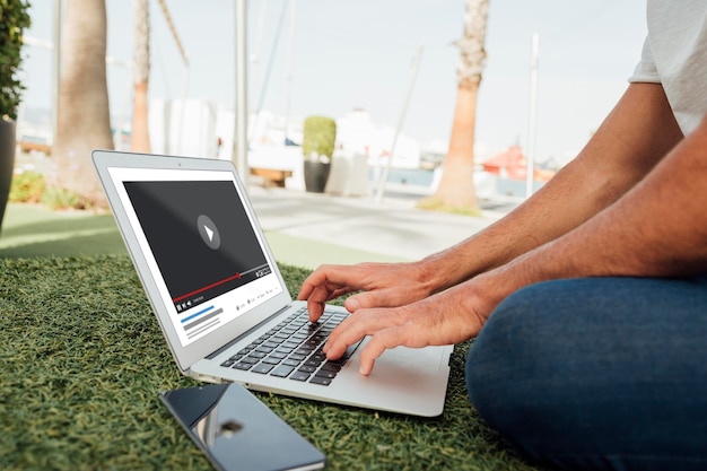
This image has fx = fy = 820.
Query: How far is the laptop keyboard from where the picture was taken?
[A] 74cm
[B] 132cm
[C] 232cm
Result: A
